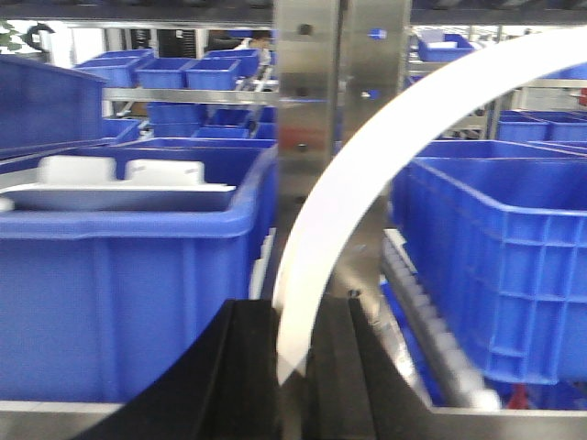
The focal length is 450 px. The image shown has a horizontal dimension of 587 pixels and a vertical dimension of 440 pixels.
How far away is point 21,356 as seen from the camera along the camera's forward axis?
0.356 m

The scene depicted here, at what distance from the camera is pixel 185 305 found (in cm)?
34.6

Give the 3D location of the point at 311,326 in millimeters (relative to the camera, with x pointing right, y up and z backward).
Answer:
(6, -28, -100)

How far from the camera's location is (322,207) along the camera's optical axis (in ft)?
0.346

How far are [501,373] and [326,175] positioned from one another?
0.379 m

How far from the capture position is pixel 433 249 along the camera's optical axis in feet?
2.182

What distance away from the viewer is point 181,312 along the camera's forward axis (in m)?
0.350

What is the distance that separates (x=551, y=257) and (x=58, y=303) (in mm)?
392

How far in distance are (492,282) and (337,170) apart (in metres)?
0.344

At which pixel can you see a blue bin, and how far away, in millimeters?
(495, 247), 395 millimeters

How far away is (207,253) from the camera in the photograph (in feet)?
1.100

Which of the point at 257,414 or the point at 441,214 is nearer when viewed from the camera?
the point at 257,414

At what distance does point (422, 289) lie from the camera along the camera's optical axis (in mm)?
742

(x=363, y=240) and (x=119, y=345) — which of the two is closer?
(x=119, y=345)

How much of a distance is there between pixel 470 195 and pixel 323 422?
16.51 inches

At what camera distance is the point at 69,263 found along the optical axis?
332 mm

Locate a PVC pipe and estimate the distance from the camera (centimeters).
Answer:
(340,207), 10.3 centimeters

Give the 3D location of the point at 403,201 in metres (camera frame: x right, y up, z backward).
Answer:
(0.245, -0.005, -0.925)

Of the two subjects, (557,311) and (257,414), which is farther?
(557,311)
